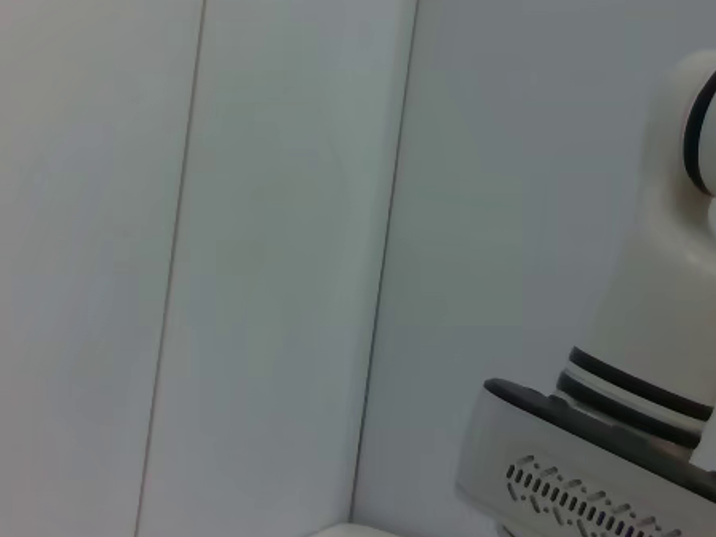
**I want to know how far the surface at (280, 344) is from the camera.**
Approx. 89.2 centimetres.

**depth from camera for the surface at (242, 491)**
Approx. 86.9 centimetres.

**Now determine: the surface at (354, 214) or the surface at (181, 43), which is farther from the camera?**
The surface at (354, 214).

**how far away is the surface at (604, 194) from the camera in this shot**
Approx. 97.6 centimetres.

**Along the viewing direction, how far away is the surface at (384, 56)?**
Approx. 100.6 centimetres.

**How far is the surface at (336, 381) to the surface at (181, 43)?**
Approx. 43.2 centimetres.

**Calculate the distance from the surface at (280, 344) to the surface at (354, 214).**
Approx. 17.4 centimetres.

